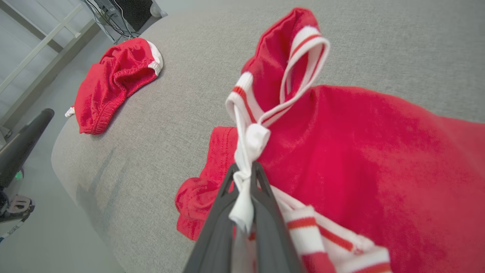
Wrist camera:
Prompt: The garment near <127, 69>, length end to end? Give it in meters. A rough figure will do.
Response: around 0.18 meters

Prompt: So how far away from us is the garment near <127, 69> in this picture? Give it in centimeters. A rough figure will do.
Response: 30 centimeters or so.

